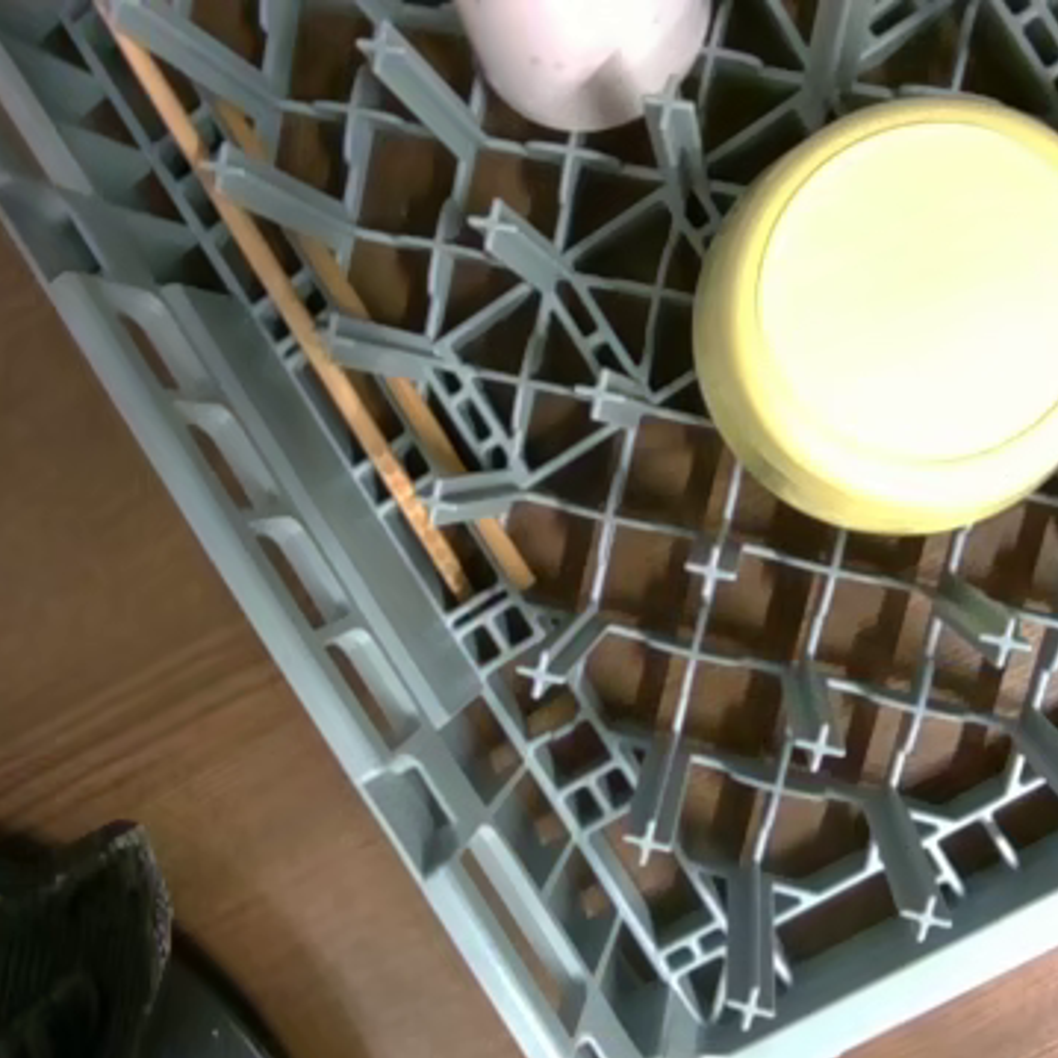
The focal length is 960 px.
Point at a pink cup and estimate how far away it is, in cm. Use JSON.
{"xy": [579, 57], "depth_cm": 26.4}
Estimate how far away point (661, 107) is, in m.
0.236
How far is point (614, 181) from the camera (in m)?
0.323
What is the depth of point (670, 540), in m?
0.341
